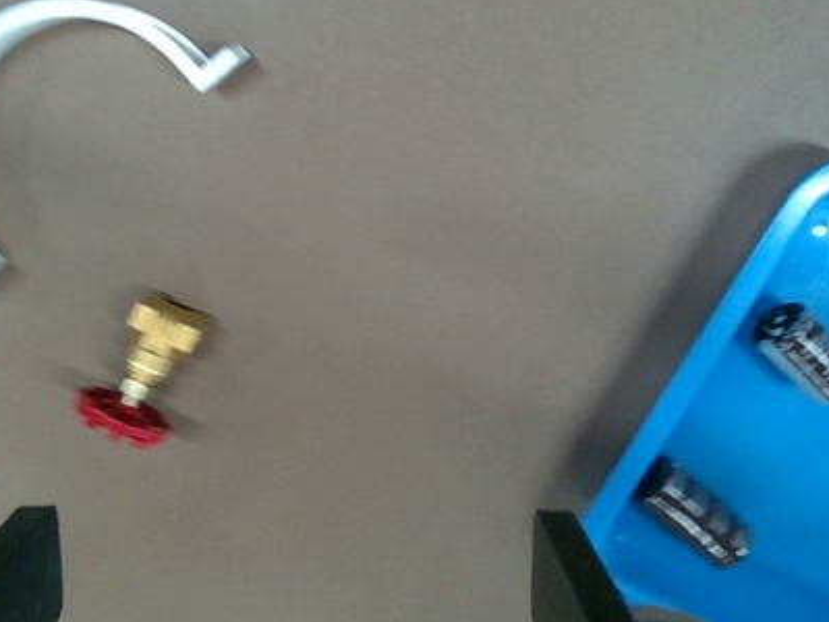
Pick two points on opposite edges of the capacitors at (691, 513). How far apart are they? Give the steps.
Actual span ≈ 6.9 cm
Edges: (647, 475), (743, 557)
Span in pixels = √((743 − 647)² + (557 − 475)²) = 126 px
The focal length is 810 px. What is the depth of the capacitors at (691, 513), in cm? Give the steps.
Distance from the camera = focal length × actual span / span in pixels = 810 × 6.9 / 126 = 44.4 cm
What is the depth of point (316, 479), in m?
0.455
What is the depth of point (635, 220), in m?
0.414
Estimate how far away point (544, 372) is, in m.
0.435
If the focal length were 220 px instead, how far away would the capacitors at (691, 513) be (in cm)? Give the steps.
Distance from the camera = focal length × actual span / span in pixels = 220 × 6.9 / 126 = 12.0 cm
